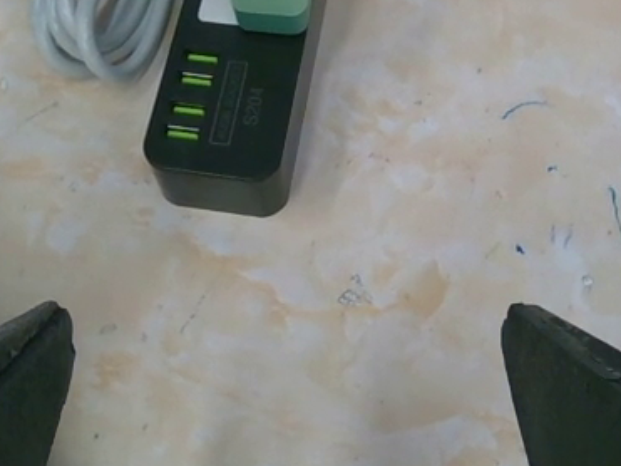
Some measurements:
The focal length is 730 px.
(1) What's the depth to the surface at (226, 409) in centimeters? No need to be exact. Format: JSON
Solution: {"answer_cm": 25}
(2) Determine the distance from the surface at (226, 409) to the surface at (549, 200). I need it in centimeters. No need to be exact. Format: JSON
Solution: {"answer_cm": 14}
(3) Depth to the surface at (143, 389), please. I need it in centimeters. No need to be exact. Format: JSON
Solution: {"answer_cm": 25}
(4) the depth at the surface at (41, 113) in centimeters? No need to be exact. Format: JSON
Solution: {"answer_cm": 29}
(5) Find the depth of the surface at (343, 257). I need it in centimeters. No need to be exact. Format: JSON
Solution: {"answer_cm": 26}
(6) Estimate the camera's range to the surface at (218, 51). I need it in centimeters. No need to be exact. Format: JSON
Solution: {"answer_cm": 26}
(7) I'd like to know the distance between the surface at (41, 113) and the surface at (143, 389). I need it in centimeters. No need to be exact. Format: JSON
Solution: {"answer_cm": 12}
